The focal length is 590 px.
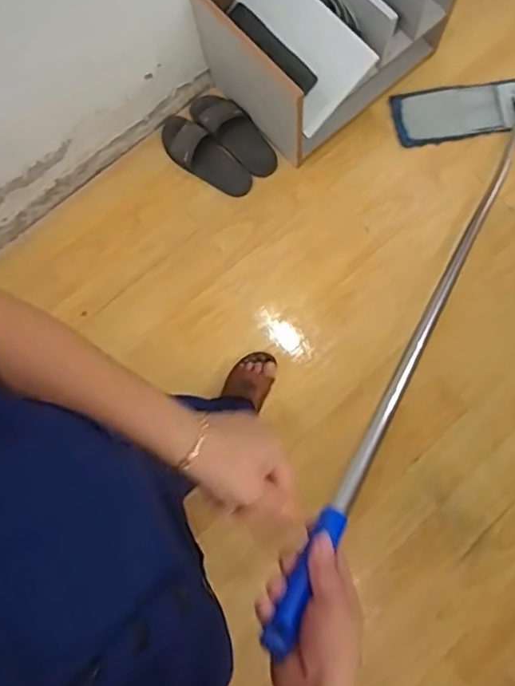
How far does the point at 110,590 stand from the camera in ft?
0.96

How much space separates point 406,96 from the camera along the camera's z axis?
1.35 metres

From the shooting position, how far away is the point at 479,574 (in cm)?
125.9

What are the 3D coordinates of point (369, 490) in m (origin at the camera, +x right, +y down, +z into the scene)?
(0.239, 0.291, 1.288)

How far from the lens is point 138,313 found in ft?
4.40

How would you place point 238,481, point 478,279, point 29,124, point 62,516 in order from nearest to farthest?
point 62,516
point 238,481
point 29,124
point 478,279

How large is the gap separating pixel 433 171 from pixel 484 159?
0.12m

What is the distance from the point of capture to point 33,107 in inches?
40.87

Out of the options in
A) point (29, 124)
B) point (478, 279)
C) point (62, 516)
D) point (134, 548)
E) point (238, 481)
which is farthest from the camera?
point (478, 279)

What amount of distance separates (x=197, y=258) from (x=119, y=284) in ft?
0.60

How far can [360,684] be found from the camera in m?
1.28

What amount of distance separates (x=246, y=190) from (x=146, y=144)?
0.909 ft

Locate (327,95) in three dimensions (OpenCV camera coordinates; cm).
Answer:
(14.8, -53.1, 116.3)

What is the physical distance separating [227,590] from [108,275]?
0.71 m

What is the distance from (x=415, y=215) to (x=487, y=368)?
0.39 metres

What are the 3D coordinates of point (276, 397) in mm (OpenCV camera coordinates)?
(46, 102, 1325)

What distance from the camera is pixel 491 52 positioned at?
1.40 meters

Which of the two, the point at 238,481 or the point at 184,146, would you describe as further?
the point at 184,146

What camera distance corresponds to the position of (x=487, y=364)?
1.27 m

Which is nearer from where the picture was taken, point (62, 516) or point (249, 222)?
point (62, 516)

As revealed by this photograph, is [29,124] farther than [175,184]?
No

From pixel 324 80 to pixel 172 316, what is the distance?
0.61 m

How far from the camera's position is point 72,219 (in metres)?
1.39
